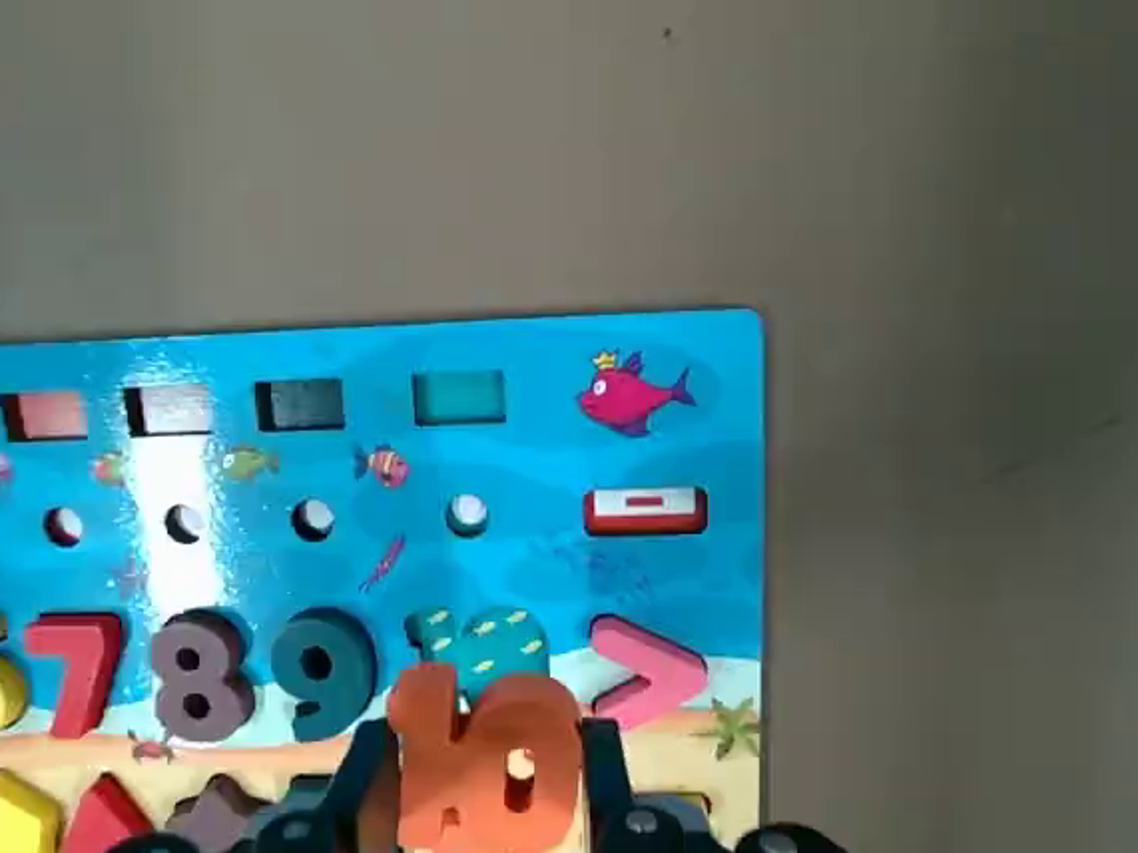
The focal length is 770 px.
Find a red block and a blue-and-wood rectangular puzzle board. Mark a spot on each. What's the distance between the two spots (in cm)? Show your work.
Red block: pixel (84, 638), depth ≈ 22.4 cm
Blue-and-wood rectangular puzzle board: pixel (457, 493), depth ≈ 21.3 cm
Offset in the image plane ≈ 11.9 cm
Depth offset = 22.4 - 21.3 = 1.1 cm
Straight-line distance = √(offset in the image plane² + depth offset²) = √(11.9² + 1.1²) = 12.0 cm
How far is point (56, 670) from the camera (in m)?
0.235
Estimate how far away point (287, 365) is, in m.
0.211
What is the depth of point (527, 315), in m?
0.206
